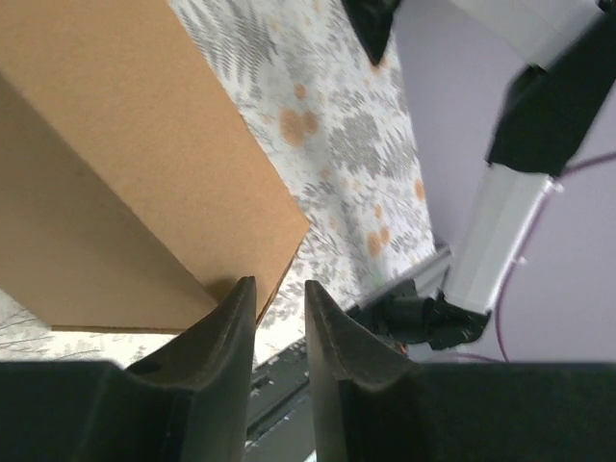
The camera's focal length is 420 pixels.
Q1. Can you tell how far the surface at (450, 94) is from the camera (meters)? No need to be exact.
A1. Approximately 0.80 meters.

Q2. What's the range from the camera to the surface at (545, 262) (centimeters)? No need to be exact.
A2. Approximately 78 centimeters.

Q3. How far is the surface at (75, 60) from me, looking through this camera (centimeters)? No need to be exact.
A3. Approximately 11 centimeters.

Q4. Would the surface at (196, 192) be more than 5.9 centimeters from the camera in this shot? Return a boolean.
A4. True

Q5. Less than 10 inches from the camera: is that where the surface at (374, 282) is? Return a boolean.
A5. False

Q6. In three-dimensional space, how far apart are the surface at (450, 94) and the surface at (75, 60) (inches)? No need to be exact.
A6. Approximately 31 inches.

